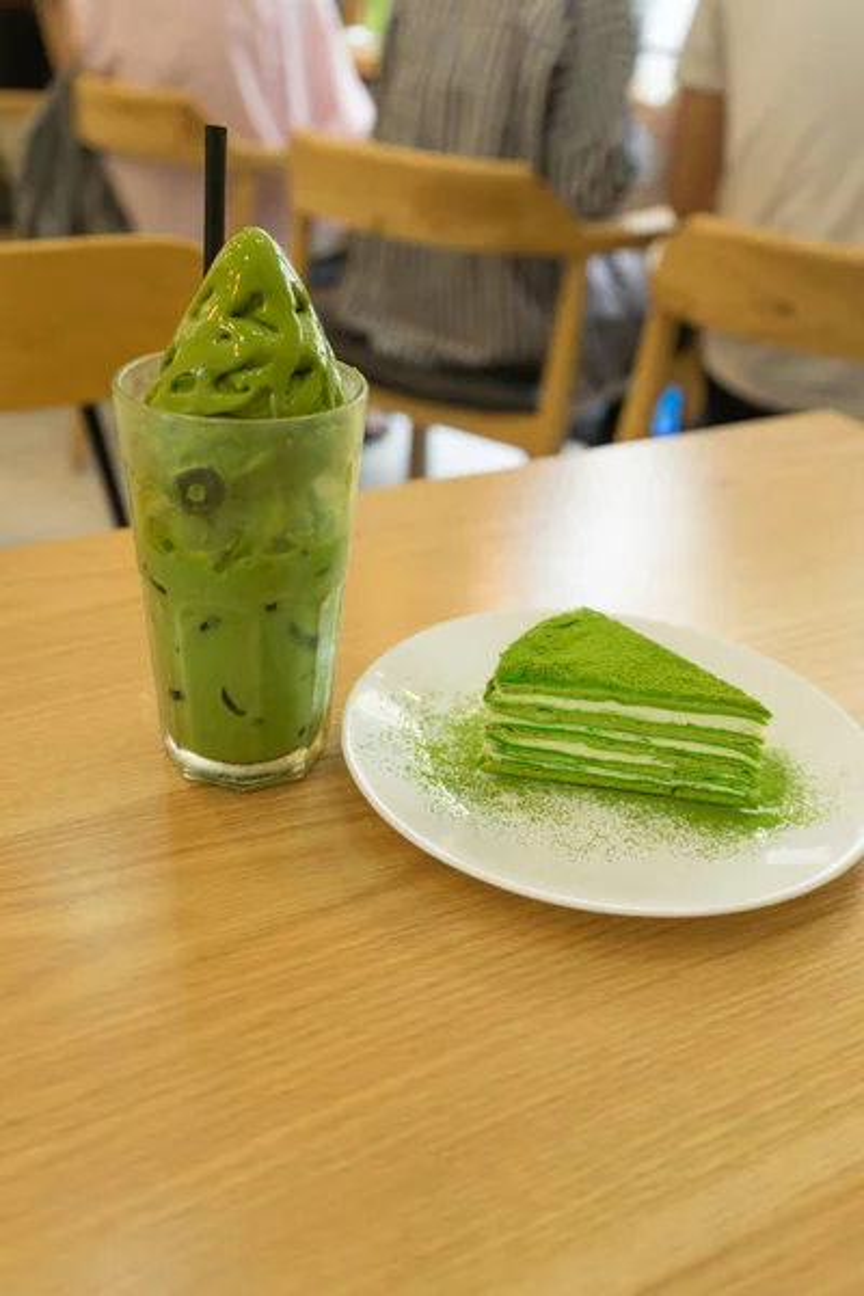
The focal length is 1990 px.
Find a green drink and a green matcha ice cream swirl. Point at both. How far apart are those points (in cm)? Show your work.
Green drink: at (245, 517), depth ≈ 77.0 cm
Green matcha ice cream swirl: at (249, 342), depth ≈ 76.2 cm
Offset across the image ≈ 6.6 cm
Depth offset = 77.0 - 76.2 = 0.8 cm
Distance = √(offset across the image² + depth offset²) = √(6.6² + 0.8²) = 6.6 cm
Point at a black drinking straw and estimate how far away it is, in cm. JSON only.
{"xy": [214, 191], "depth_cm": 80.3}
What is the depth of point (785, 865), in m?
0.771
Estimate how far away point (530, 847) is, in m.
0.772
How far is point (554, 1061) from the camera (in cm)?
69.4
